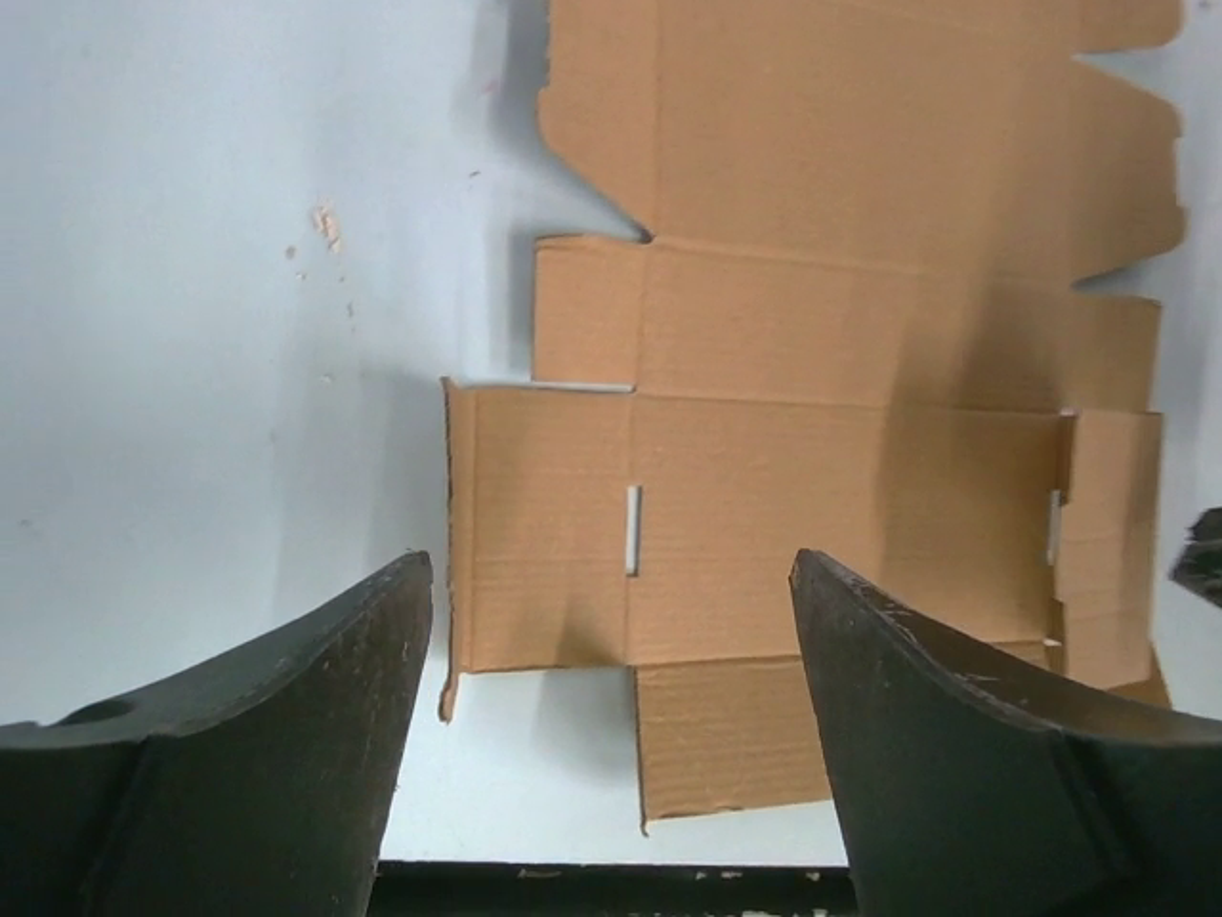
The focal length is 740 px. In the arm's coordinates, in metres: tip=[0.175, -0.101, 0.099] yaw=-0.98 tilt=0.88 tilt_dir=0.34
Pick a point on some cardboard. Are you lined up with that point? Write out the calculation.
Cardboard: at (863, 363)
Spot straight below the gripper: (531, 514)
Offset right in the image ~ 0.117 m
Offset up in the image ~ 0.048 m
Image right, in the arm's axes = (cos(yaw), sin(yaw)) = (cos(-0.98), sin(-0.98)) = (0.557, -0.830)
Image up, in the arm's axes = (-sin(yaw), cos(yaw)) = (0.830, 0.557)
Move = offset right * image right + offset up * image up = 0.117 * (0.557, -0.830) + 0.048 * (0.830, 0.557) = (0.105, -0.070) m
Target = tip + move = (0.175, -0.101) + (0.105, -0.070) = (0.280, -0.171) m
Length of the move = sqrt(0.105**2 + (-0.070)**2) = 0.126 m
Lined up (within 0.02 m)? 0.126 >= 0.02, so no
